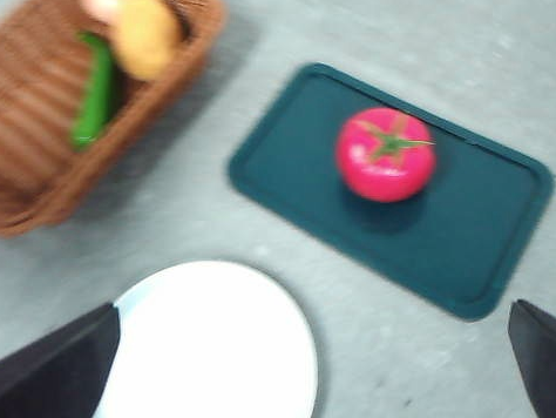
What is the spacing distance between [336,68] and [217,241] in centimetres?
21.3

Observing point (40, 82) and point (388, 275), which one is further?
point (40, 82)

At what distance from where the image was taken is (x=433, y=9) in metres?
0.552

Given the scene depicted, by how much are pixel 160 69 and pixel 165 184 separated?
10.8 cm

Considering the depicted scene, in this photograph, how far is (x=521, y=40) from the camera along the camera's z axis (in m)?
0.522

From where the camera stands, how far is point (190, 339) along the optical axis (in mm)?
442

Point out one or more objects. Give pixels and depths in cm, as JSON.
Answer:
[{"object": "long green vegetable", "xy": [95, 89], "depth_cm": 51.7}]

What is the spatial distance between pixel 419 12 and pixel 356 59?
0.299ft

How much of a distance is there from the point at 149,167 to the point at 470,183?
302 millimetres

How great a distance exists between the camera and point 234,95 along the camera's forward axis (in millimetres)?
540

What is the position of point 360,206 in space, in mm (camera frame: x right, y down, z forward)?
(74, -3, 469)

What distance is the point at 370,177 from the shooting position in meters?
0.420

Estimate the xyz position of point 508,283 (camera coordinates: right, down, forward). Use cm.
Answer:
(19.0, 6.2, 42.7)

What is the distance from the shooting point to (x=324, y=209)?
472 mm

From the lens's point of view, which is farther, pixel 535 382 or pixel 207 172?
pixel 207 172

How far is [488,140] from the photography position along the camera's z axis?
475 millimetres

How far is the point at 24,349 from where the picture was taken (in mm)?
103

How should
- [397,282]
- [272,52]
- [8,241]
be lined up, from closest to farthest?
[397,282] < [8,241] < [272,52]
